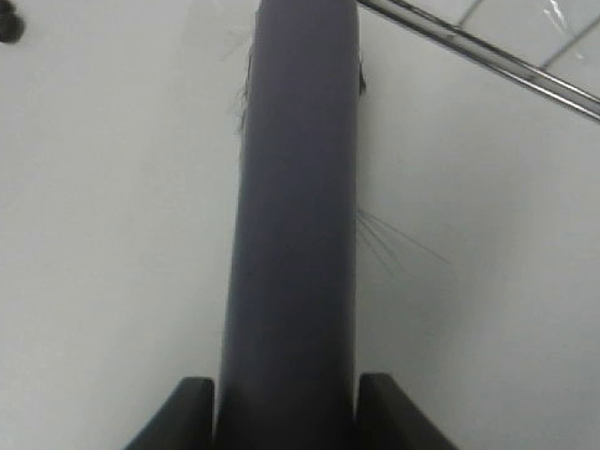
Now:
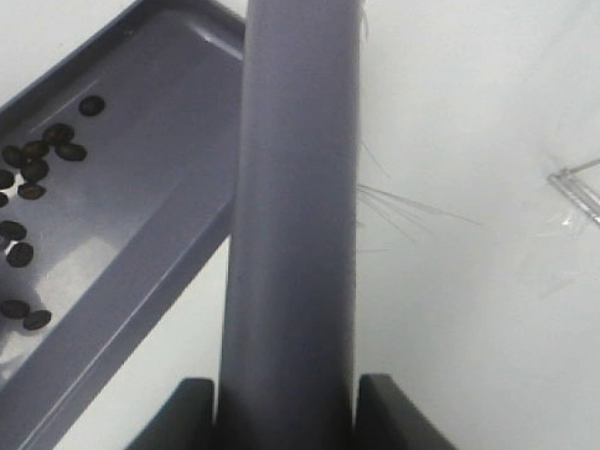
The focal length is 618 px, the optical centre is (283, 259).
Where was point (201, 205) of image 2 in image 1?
out of view
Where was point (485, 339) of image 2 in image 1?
[152, 115]
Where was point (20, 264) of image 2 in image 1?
out of view
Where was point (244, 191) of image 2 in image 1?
moved
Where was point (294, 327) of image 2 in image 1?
moved
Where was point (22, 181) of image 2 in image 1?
out of view
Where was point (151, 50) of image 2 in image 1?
out of view
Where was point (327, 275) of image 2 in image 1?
moved
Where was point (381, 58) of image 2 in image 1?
out of view
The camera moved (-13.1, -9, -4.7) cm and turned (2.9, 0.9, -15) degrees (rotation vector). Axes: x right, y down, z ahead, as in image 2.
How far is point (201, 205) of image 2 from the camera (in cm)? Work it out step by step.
In image 1: out of view, so can't triangulate
Depth by eye ≈ 26.5 cm
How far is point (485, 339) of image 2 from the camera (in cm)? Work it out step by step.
In image 1: (152, 115)
Lens distortion: small
With the camera's turn undone = (152, 115) rotated by (-2.9, -0.9, 15) degrees = (181, 117)
Disparity in x = 181 - 485 = -304 px
Pixels from centre = 181 - 283 = -102 px
Depth = (focal length * move right - pixels from centre * move ahead) / disparity = (618 * (-13.1) - (-102) * (-4.7)) / (-304) = (-8095.8 - 479.4) / (-304) = -8575.2 / (-304) = 28.2 cm
